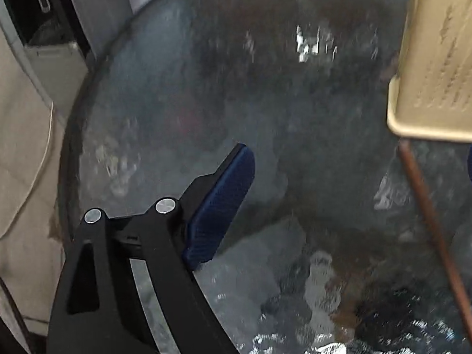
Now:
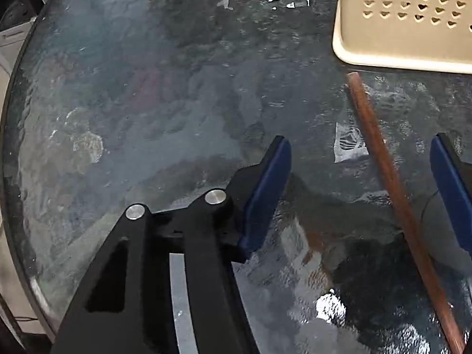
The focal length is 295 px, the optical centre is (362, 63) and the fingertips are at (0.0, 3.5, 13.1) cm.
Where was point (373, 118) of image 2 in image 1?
[418, 174]
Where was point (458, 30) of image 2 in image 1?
out of view
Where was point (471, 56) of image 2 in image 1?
out of view
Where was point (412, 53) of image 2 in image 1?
[446, 128]
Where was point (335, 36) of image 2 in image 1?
[389, 114]
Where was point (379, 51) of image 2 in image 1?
[422, 127]
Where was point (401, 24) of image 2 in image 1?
[440, 110]
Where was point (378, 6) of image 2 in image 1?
[426, 99]
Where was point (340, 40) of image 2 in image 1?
[394, 118]
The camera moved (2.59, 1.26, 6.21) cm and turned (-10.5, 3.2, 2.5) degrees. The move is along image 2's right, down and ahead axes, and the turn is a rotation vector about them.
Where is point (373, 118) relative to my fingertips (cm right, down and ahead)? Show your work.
In image 1: (418, 174)
Lens distortion: too large to triangulate
Estimated depth: about 15.7 cm
Right of the camera = (x - centre x) * depth / focal length = (373 - 362) * 15.7 / 295 = 0.6 cm
Down from the camera = (y - centre y) * depth / focal length = (118 - 63) * 15.7 / 295 = 2.9 cm
From the fingertips = (right, down, depth) - fingertips = (0.6, 2.9, 15.7) - (0.0, 3.5, 13.1) = (0.6, -0.6, 2.6) cm
Is that point where the fingertips would close? no
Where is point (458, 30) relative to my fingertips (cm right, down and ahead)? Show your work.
In image 1: out of view, so can't triangulate
Estimated depth: about 15.2 cm
Right of the camera: about 5.2 cm
Down from the camera: about -1.7 cm
From the fingertips = (right, down, depth) - fingertips = (5.2, -1.7, 15.2) - (0.0, 3.5, 13.1) = (5.2, -5.2, 2.1) cm
Is that point where the fingertips would close? no
